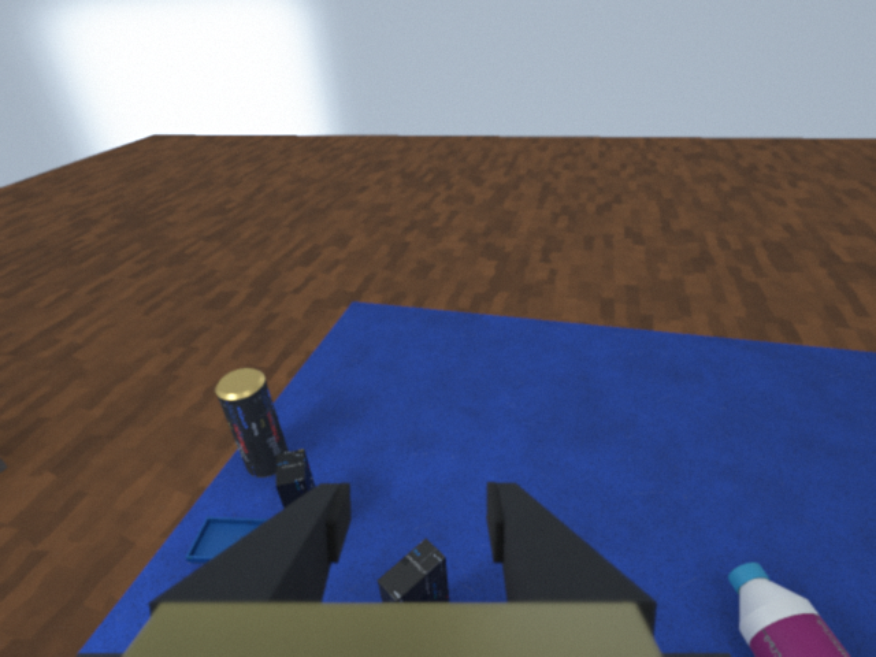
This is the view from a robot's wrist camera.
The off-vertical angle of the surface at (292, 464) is 90°.
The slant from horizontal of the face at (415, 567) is 0°.
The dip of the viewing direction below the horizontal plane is 34°.
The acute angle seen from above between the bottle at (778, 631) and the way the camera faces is 6°.
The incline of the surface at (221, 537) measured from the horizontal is 0°.
